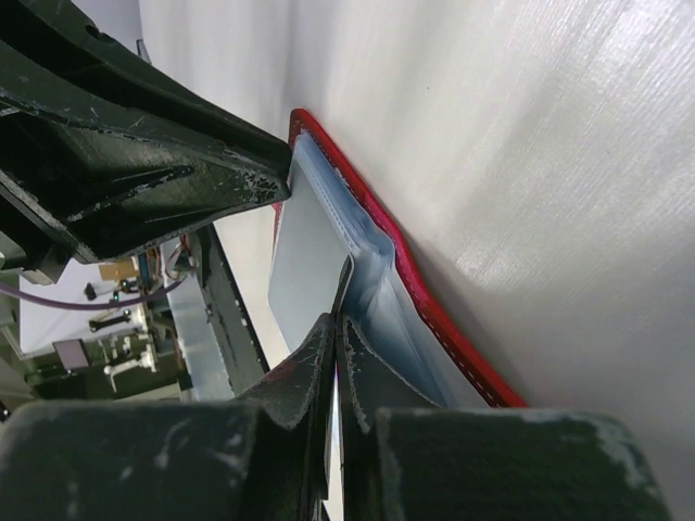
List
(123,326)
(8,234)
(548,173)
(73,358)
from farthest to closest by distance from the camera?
(73,358), (123,326), (8,234), (548,173)

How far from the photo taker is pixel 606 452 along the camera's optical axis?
0.032m

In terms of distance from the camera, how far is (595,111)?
70 mm

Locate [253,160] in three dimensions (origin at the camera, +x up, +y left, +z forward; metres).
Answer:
(0.039, 0.035, 0.158)

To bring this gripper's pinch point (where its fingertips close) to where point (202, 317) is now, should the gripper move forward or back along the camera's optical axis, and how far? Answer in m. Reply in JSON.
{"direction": "forward", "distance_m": 0.376}

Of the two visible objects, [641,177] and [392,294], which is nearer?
[641,177]

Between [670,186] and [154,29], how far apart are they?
0.541m

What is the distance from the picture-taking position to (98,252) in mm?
165

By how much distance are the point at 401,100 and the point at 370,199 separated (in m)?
0.031

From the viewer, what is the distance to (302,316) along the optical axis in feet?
0.622

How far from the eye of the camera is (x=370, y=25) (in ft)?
0.393

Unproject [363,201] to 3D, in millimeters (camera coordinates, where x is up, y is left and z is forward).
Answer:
(20, -5, 135)

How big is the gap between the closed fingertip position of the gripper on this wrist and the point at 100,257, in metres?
0.098

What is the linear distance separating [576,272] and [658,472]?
3.6 centimetres

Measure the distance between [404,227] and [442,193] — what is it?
20mm

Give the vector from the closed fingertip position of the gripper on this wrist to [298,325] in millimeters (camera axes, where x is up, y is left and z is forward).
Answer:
(-8, 19, 48)

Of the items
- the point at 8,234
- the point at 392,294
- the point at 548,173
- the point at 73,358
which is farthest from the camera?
the point at 73,358

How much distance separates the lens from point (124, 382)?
3.448 meters

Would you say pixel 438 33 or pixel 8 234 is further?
pixel 8 234

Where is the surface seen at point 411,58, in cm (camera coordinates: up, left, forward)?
(5.2, -1.6, 10.7)

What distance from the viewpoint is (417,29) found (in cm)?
10.3

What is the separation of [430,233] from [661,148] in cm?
5.8

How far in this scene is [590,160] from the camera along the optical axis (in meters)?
0.072

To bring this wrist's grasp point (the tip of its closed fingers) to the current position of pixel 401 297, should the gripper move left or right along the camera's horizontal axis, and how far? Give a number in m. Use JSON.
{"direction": "right", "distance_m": 0.019}

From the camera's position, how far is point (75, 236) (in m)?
0.156

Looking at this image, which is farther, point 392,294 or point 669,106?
point 392,294

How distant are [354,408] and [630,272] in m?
0.051
